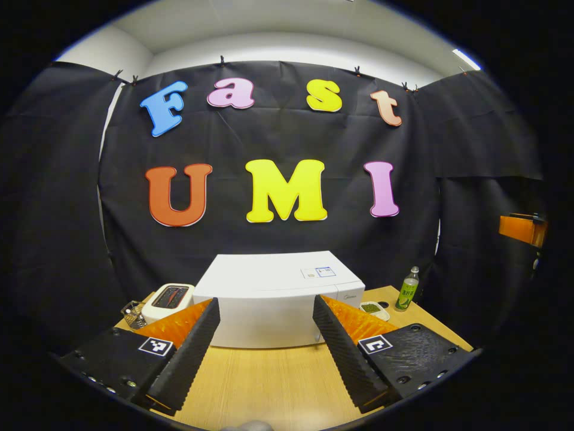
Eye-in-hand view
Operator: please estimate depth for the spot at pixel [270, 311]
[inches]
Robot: It's 14.3 in away.
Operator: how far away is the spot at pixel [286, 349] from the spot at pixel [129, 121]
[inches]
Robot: About 48.6 in apart.
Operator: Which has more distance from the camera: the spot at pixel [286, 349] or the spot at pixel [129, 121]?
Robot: the spot at pixel [129, 121]
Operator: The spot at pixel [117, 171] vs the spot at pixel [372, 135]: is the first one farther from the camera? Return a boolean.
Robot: false
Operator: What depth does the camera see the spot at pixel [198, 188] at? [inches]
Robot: The depth is 28.2 in.
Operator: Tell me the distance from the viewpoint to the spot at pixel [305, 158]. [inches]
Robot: Around 31.5 in.
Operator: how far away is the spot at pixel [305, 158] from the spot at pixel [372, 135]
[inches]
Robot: About 15.2 in.
